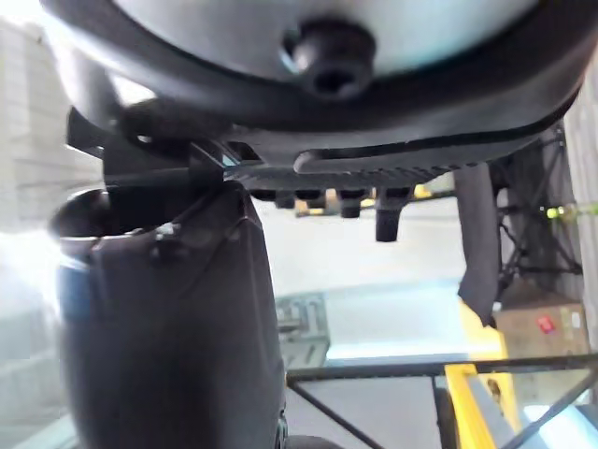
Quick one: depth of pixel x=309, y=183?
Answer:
roughly 3.3 in
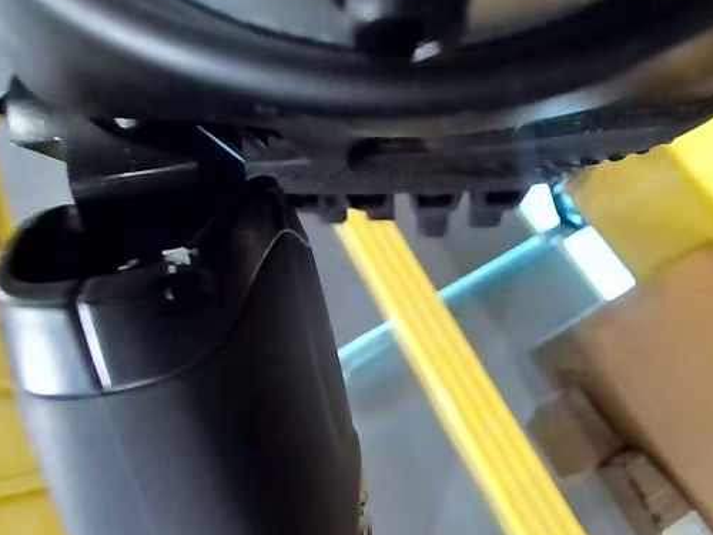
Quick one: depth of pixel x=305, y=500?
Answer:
roughly 2.8 in
